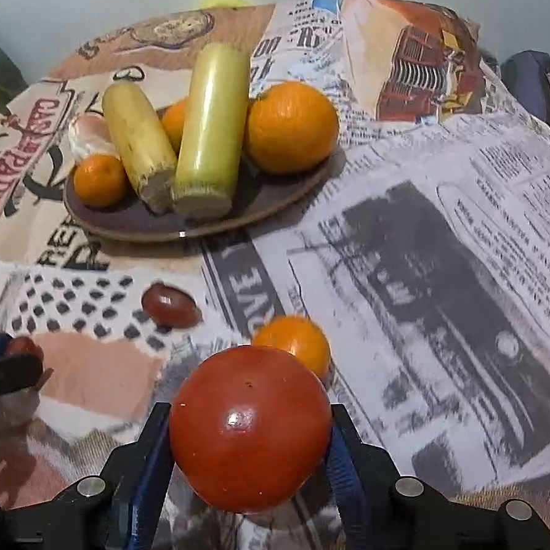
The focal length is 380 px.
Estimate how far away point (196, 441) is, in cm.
9.6
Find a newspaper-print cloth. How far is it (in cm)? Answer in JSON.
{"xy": [457, 257], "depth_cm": 18.1}
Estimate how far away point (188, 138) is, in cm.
19.6
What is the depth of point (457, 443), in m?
0.131
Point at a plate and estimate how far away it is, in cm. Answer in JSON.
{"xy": [255, 191], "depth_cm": 23.4}
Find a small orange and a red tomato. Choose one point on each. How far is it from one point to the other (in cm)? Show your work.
Small orange: pixel (296, 335), depth ≈ 14.9 cm
Red tomato: pixel (252, 419), depth ≈ 9.5 cm
Offset across the image ≈ 2.7 cm
Depth offset = 14.9 − 9.5 = 5.4 cm
Distance = √(offset across the image² + depth offset²) = √(2.7² + 5.4²) = 6.0 cm
